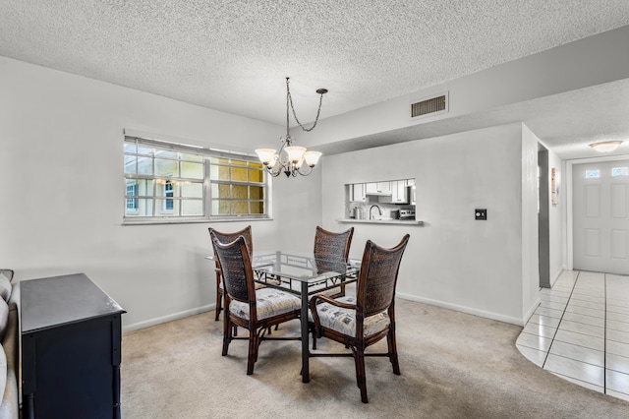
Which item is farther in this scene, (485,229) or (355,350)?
(485,229)

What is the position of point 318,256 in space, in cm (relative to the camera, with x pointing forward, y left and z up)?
(324, -5, -49)

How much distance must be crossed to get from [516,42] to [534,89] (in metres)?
0.47

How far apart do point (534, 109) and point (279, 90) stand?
2.52 meters

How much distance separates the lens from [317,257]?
319 cm

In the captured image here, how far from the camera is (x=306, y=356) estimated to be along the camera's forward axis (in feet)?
7.20

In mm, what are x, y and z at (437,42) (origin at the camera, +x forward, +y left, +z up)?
(2428, -973, 1314)

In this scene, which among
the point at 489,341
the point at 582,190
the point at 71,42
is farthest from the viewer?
the point at 582,190

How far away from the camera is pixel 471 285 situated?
361cm

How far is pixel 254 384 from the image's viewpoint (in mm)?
2197

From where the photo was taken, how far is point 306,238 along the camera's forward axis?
504 centimetres

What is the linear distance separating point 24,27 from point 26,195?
1.34 metres

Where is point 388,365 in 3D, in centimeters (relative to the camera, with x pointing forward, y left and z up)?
(243, -59, -123)

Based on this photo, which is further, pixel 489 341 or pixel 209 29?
pixel 489 341

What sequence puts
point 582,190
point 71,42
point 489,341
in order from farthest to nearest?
point 582,190
point 489,341
point 71,42

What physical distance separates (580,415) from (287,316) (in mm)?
1956

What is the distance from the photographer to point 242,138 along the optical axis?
167 inches

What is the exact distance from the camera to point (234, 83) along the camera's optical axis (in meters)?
3.16

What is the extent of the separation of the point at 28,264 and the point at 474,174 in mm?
4514

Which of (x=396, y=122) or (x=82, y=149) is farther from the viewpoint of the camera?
(x=396, y=122)

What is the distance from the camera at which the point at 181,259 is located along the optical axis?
3.61m

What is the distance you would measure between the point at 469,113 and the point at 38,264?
4225 mm

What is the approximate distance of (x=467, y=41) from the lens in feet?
7.93
